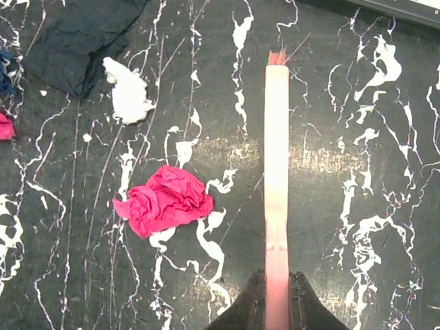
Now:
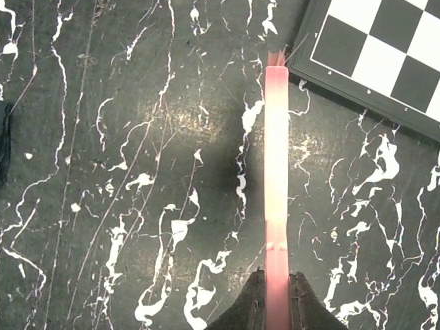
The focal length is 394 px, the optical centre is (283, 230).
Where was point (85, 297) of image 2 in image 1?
[102, 225]
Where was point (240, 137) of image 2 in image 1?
[233, 54]
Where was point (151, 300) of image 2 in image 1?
[164, 227]
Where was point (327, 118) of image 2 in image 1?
[317, 26]
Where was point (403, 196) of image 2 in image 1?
[410, 97]
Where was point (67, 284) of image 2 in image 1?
[84, 213]
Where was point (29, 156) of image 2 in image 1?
[44, 93]
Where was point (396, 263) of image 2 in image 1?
[414, 171]
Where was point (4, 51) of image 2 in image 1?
[18, 1]
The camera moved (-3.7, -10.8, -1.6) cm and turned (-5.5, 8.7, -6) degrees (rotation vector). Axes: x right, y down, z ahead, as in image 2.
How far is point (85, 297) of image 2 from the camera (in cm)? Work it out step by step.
In image 1: (102, 225)
Lens distortion: small
Corrected for the turn = (102, 225) rotated by (5.5, -8.7, 6) degrees = (25, 161)
Disparity in y = 161 - 297 = -136 px
Pixels from centre = 161 - 230 = -69 px
Depth = (focal length · move down - pixels from centre · move ahead) / disparity = (394 · (-10.8) - (-69) · (-1.6)) / (-136) = (-4255.2 - 110.4) / (-136) = -4365.6 / (-136) = 32.1 cm
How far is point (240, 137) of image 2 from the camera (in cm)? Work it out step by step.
In image 1: (233, 54)
Lens distortion: small
Corrected for the turn = (233, 54) rotated by (5.5, -8.7, 6) degrees = (189, -8)
Disparity in y = -8 - 137 = -145 px
Pixels from centre = -8 - 230 = -238 px
Depth = (focal length · move down - pixels from centre · move ahead) / disparity = (394 · (-10.8) - (-238) · (-1.6)) / (-145) = (-4255.2 - 380.8) / (-145) = -4636 / (-145) = 32.0 cm
